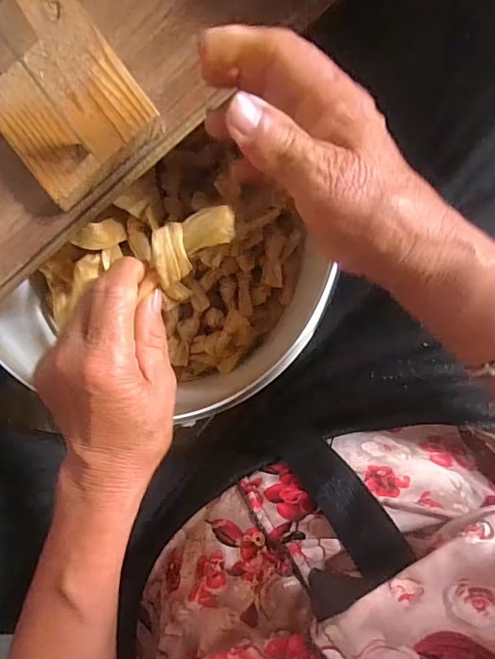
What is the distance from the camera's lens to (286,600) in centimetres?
24.4

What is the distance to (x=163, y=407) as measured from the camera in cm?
26.4

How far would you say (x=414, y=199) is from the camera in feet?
0.786

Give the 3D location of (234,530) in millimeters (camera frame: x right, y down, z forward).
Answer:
(-8, 126, 287)

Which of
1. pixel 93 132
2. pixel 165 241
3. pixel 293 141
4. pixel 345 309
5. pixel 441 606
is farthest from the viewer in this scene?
pixel 345 309

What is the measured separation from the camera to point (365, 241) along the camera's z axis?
242mm

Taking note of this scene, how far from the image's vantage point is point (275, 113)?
0.772 feet

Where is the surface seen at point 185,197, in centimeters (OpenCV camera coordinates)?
(-6.3, -12.6, 49.2)

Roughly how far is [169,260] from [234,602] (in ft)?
0.642

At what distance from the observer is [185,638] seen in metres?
0.277

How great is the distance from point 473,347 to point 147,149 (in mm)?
245

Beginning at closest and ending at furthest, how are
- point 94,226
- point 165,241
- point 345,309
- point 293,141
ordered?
point 293,141 < point 165,241 < point 345,309 < point 94,226

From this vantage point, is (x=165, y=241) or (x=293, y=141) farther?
(x=165, y=241)

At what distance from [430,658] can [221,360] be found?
345mm

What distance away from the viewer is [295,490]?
0.962 ft

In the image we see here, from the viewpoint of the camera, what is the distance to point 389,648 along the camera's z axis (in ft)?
0.632

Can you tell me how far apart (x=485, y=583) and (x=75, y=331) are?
22.1 cm

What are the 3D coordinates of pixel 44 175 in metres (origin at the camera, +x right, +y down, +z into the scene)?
(-0.135, -0.100, 0.325)

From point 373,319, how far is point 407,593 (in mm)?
220

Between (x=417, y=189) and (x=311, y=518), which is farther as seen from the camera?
(x=311, y=518)

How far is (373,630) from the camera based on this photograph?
0.638 feet

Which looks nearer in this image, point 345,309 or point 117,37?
point 117,37

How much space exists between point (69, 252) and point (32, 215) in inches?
6.44
